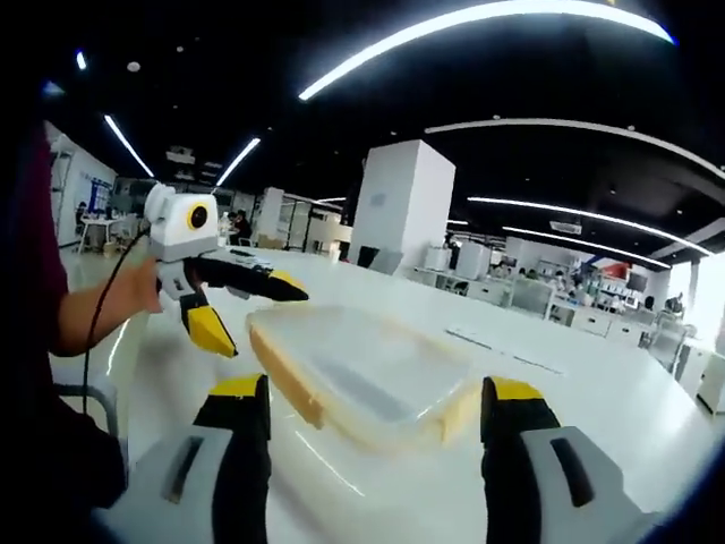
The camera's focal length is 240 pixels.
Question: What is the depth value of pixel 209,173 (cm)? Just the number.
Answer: 493.1

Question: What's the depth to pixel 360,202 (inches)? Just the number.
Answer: 145.3

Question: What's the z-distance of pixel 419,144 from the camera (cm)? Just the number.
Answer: 294.5

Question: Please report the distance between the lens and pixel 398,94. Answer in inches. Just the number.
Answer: 87.5

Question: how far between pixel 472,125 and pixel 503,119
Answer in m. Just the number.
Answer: 0.441

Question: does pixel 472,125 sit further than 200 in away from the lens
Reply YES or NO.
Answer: NO

